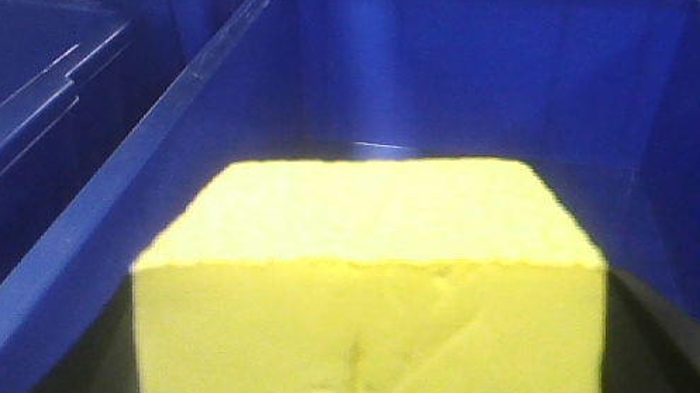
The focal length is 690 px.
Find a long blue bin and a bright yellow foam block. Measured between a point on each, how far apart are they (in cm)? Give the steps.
Long blue bin: pixel (644, 103), depth ≈ 59.1 cm
Bright yellow foam block: pixel (355, 324), depth ≈ 7.8 cm
Difference in the image plane ≈ 23.4 cm
Depth difference = 59.1 − 7.8 = 51.3 cm
Distance = √(difference in the image plane² + depth difference²) = √(23.4² + 51.3²) = 56.4 cm
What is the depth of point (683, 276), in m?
0.495
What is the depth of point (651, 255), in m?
0.526
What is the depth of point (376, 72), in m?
0.611
